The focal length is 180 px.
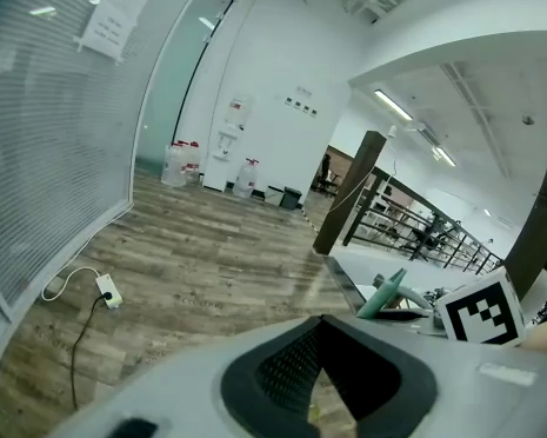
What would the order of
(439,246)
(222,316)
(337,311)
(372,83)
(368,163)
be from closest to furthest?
(222,316), (337,311), (368,163), (372,83), (439,246)

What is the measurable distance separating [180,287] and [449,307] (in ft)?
3.620

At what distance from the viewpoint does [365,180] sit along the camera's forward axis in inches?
57.48

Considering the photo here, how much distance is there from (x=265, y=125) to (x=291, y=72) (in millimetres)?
821

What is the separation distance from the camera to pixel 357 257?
71.63 inches

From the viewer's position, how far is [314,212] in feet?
10.039

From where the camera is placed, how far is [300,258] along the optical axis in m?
1.578

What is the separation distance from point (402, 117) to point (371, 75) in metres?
3.211

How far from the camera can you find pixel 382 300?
0.623 feet

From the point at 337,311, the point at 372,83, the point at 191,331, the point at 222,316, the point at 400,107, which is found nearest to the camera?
the point at 191,331

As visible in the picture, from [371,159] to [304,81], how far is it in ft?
5.358

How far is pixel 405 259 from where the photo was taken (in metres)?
2.175

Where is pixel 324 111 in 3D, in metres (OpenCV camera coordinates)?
(0.672, -1.589, 2.322)

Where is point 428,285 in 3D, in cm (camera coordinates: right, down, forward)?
(263.1, 115.5, 220.2)

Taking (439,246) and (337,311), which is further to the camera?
(439,246)

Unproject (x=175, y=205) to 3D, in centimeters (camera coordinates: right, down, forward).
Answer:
(-95.7, -13.7, 171.0)

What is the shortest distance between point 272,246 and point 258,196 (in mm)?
1296

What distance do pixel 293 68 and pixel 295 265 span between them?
2506 mm

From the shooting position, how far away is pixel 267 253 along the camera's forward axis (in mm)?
1490

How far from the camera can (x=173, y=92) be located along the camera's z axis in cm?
180.2

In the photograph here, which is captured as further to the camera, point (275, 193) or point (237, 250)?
point (275, 193)

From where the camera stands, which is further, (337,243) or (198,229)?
(337,243)

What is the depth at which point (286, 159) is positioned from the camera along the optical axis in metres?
2.570
